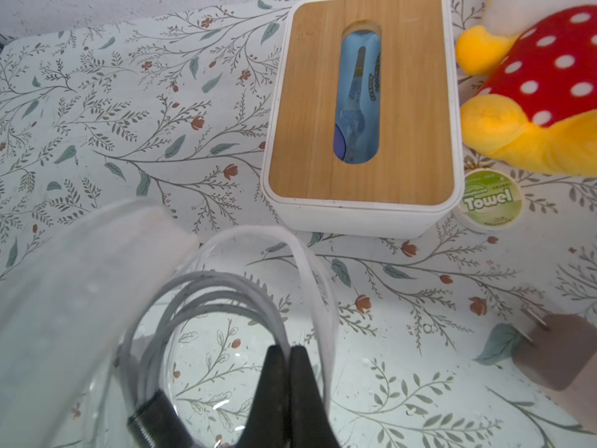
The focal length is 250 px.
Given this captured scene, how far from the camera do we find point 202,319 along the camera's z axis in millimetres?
211

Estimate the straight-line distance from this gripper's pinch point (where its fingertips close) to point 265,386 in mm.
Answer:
24

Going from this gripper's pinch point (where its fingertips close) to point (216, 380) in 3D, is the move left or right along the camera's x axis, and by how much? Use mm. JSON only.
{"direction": "left", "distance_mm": 61}

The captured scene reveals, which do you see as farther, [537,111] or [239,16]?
[239,16]

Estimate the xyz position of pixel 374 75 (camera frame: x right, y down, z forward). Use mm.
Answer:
(57, -105, 192)

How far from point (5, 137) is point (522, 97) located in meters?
0.566

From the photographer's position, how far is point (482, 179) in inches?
7.77

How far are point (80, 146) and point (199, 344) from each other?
0.898 feet

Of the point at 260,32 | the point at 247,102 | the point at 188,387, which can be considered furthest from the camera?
the point at 260,32

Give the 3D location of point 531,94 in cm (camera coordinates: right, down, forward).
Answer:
(14.7, -7.7, 16.5)

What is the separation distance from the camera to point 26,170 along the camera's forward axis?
29.5 centimetres

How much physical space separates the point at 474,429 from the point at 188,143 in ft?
1.067

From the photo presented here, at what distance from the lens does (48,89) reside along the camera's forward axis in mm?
333

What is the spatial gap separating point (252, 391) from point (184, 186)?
0.607ft

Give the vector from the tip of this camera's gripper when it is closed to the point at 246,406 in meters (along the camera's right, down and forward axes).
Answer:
(-0.035, 0.078, 0.091)

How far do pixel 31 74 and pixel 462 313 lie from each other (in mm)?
605

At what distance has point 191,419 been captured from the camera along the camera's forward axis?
190mm

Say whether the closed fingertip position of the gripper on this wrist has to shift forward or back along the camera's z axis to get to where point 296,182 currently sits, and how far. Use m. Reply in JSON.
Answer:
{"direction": "forward", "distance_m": 0.070}

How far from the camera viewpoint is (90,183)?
0.273 metres

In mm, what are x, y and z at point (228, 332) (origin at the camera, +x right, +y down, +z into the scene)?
(-59, 83, 204)

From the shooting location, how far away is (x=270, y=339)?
19.8 centimetres

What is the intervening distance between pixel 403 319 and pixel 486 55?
7.86 inches

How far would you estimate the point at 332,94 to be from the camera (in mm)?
183

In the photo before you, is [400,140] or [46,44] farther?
[46,44]

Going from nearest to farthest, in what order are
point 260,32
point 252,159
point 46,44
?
1. point 252,159
2. point 260,32
3. point 46,44

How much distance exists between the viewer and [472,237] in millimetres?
197

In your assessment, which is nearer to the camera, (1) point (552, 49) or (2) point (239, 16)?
(1) point (552, 49)
